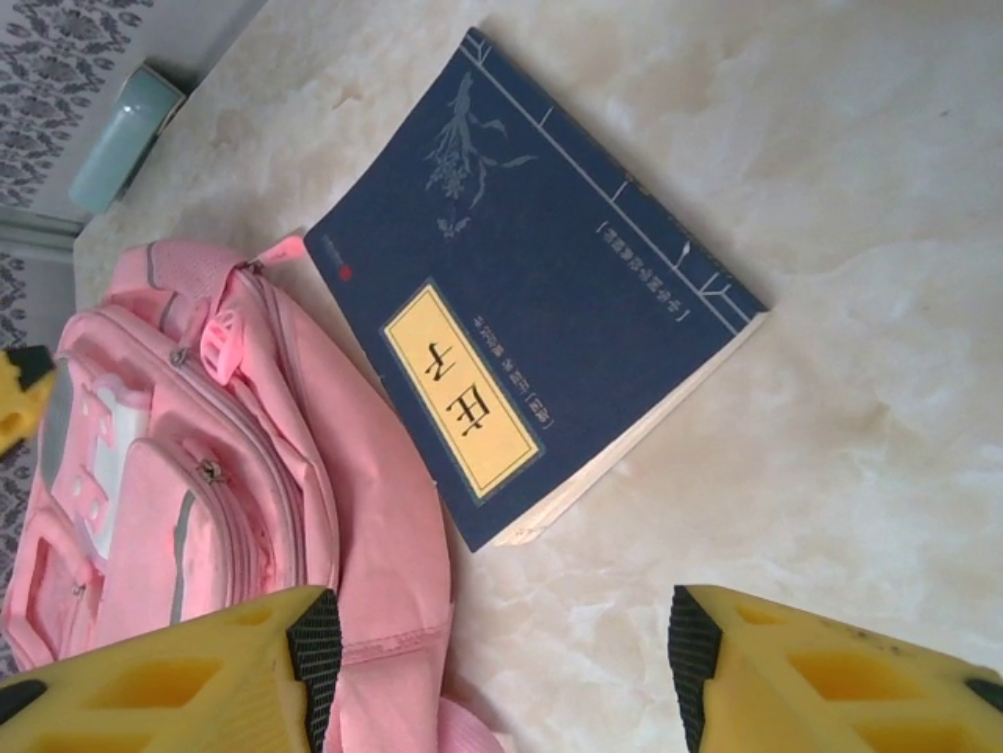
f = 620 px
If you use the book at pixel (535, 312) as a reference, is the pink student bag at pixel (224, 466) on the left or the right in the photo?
left
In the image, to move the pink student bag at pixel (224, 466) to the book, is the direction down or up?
up
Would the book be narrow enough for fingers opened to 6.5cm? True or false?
false
